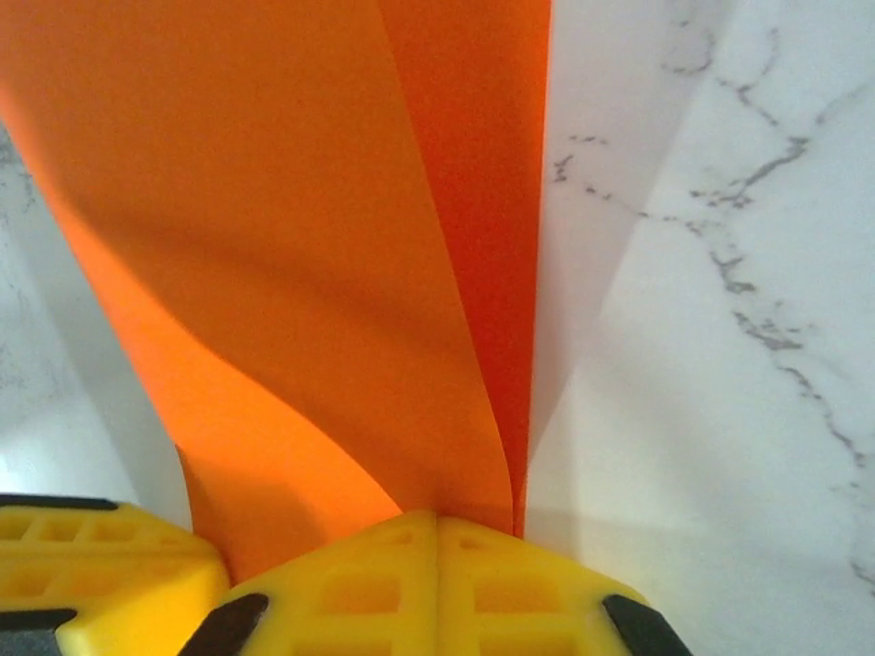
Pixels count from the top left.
**From the fingertips, how would one move along the gripper's axes to arrive at the orange paper sheet near [220, 151]?
a: right by 3.6 cm, then up by 6.2 cm, then forward by 2.2 cm b: right by 3.6 cm, then down by 6.2 cm, then forward by 2.2 cm c: left by 3.6 cm, then down by 6.2 cm, then forward by 2.2 cm d: left by 3.6 cm, then up by 6.2 cm, then forward by 2.2 cm**
d

